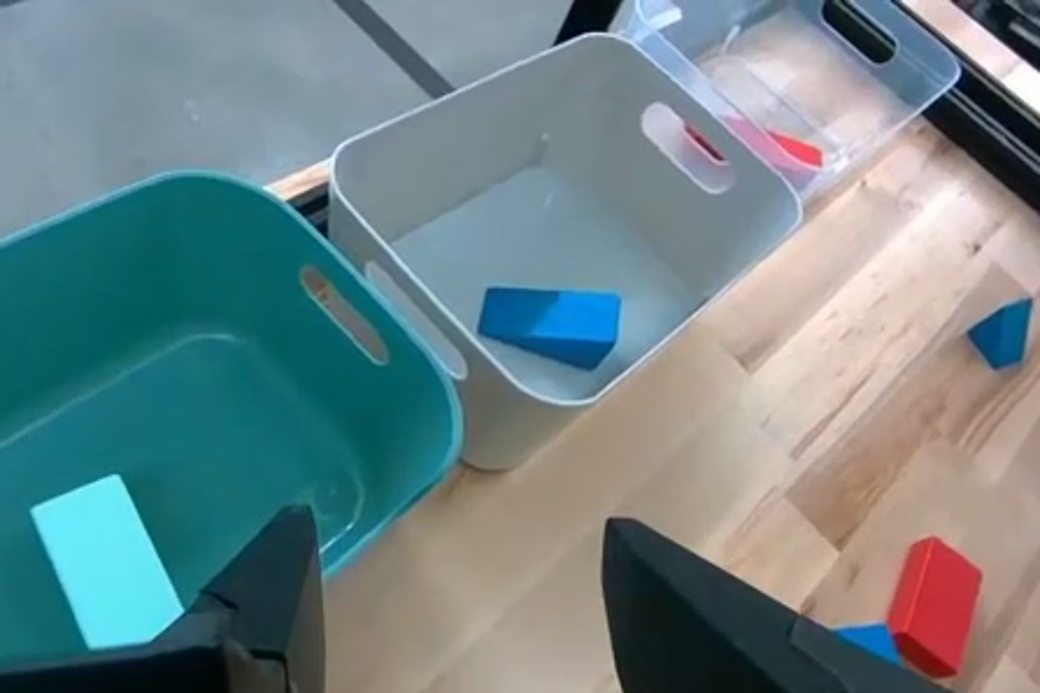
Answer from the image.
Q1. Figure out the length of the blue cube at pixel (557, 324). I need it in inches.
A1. 2.6 inches

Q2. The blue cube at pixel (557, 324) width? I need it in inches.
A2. 1.2 inches

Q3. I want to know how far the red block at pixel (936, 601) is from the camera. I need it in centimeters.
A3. 34.7 centimeters

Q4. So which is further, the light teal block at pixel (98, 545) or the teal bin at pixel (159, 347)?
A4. The teal bin

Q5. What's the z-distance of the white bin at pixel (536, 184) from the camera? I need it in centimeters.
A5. 41.4 centimeters

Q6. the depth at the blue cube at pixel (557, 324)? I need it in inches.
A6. 14.1 inches

